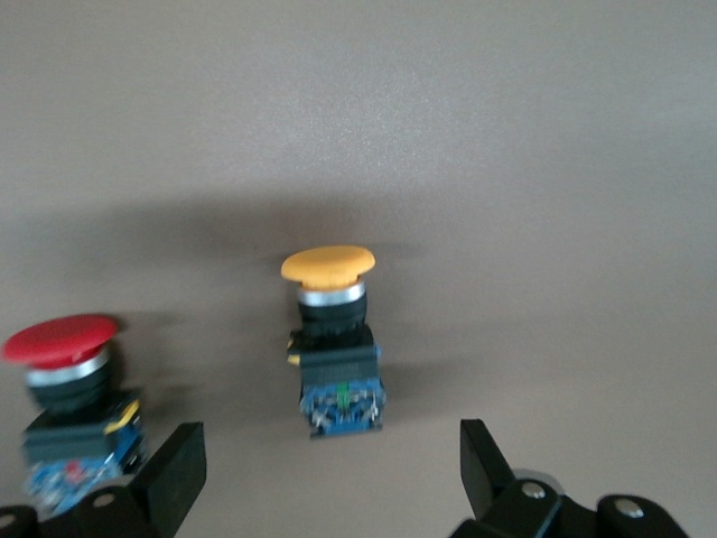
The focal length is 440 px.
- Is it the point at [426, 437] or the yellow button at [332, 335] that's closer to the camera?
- The yellow button at [332, 335].
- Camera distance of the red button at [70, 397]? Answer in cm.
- About 17.7 cm.
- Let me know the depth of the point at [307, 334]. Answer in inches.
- About 7.4 in.
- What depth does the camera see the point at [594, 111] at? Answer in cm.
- About 20.0 cm.
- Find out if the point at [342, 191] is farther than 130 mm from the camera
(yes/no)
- Yes.
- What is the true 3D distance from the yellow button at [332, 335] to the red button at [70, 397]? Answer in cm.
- About 11.1 cm.
